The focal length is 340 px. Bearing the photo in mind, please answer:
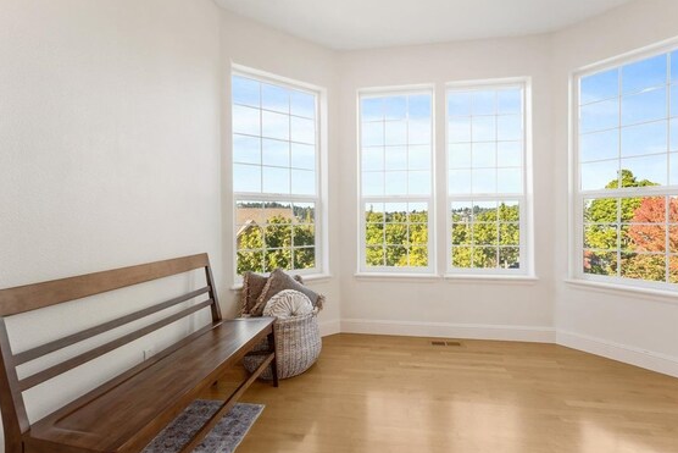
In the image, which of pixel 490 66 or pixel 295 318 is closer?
pixel 295 318

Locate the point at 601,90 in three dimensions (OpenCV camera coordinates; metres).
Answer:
(2.39, -1.23, 2.96)

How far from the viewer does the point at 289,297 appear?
2.74 metres

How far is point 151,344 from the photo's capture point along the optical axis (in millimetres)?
2083

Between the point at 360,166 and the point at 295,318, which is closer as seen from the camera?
the point at 295,318

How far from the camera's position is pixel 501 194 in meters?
3.37

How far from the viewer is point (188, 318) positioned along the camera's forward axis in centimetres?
245

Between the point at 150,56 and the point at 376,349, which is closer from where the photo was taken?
the point at 150,56

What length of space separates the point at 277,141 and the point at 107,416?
2540 millimetres

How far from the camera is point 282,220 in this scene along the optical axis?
334cm

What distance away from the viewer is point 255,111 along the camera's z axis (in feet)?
10.5

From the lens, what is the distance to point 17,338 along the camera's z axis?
53.0 inches

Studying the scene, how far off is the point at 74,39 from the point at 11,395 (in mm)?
1494

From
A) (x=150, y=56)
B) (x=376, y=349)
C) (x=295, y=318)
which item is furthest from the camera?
(x=376, y=349)

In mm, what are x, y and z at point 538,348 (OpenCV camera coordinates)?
(1853, 1128, 3098)

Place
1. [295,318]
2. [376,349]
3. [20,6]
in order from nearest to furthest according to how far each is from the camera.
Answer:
[20,6], [295,318], [376,349]

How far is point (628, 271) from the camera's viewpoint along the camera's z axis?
112 inches

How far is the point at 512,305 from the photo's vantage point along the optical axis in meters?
3.30

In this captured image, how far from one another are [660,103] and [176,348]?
3.99 meters

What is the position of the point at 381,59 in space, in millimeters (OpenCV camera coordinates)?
(445, -1745, 3485)

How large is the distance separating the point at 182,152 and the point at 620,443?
3.17 m

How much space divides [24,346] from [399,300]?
2847 mm

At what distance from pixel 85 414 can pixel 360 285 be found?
2546mm
